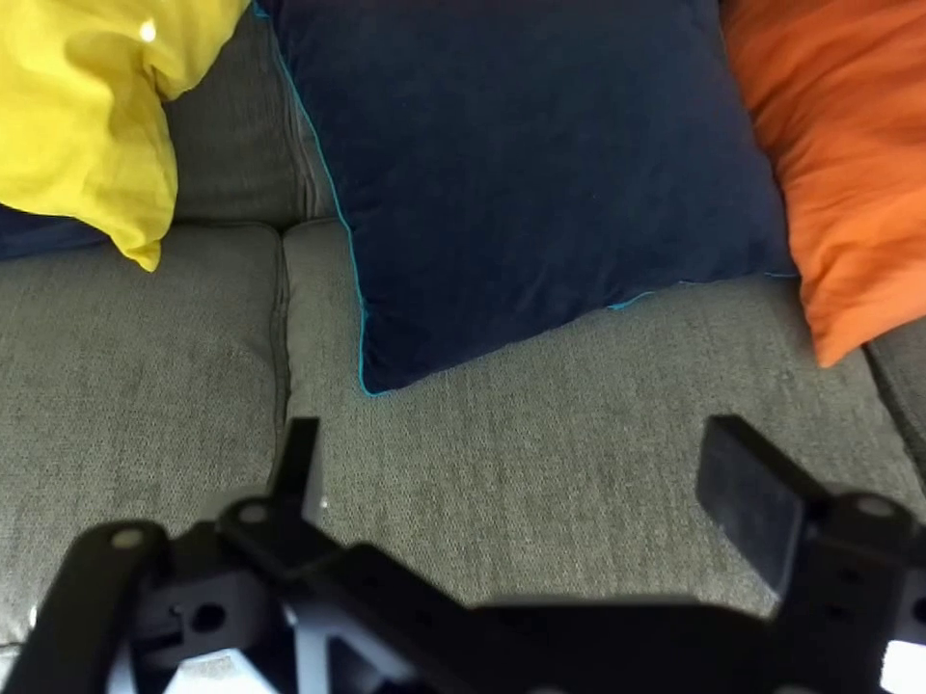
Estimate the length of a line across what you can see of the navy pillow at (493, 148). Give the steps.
Physical size ≈ 35.6 cm
Endpoints: (334, 192), (733, 83)
Size in pixels = √((733 − 334)² + (192 − 83)²) = 414 px
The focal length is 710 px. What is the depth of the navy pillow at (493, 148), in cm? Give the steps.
Depth = focal length × physical size / size in pixels = 710 × 35.6 / 414 = 61.1 cm
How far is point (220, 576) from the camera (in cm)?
11.1
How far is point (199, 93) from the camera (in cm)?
74.3
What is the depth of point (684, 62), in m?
0.59
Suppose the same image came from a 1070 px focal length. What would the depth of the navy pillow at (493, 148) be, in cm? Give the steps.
Depth = focal length × physical size / size in pixels = 1070 × 35.6 / 414 = 92.0 cm
